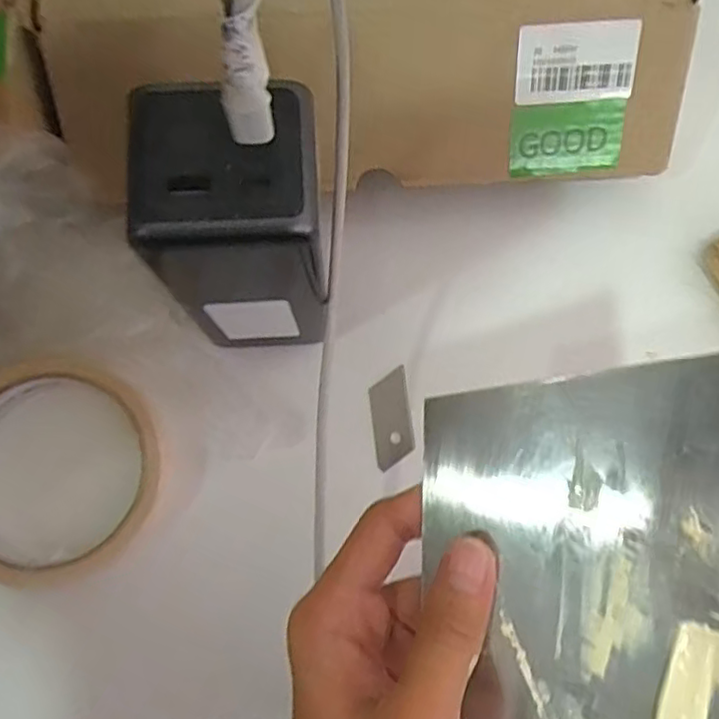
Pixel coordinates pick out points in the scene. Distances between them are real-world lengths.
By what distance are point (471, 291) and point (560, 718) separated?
0.182 meters

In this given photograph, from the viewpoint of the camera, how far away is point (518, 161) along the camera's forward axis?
288mm

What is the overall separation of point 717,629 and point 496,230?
0.195 meters

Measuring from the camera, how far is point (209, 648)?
35.4 centimetres

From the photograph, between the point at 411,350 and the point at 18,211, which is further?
the point at 411,350

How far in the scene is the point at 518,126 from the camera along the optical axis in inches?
11.02

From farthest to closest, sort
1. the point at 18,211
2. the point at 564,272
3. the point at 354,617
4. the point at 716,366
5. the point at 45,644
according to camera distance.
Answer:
the point at 564,272 → the point at 45,644 → the point at 18,211 → the point at 354,617 → the point at 716,366

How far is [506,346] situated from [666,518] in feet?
0.454

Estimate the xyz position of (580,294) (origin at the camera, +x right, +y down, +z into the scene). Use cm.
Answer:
(10.6, -3.1, 31.1)

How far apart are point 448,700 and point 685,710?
6.4 cm

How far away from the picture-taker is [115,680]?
12.20 inches

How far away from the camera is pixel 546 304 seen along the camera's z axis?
310 millimetres

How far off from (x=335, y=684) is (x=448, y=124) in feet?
0.723

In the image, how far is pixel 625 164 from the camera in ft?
0.957

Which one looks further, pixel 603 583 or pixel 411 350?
pixel 411 350

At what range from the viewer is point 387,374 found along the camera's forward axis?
0.983 feet

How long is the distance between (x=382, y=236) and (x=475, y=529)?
144 millimetres

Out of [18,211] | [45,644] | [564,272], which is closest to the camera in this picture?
[18,211]

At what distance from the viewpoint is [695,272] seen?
0.316m

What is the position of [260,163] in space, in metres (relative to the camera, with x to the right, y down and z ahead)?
(-0.028, -0.054, 0.179)

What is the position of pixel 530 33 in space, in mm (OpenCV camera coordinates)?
(69, -132, 262)

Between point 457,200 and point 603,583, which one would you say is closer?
point 603,583

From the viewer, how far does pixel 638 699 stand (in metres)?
0.182
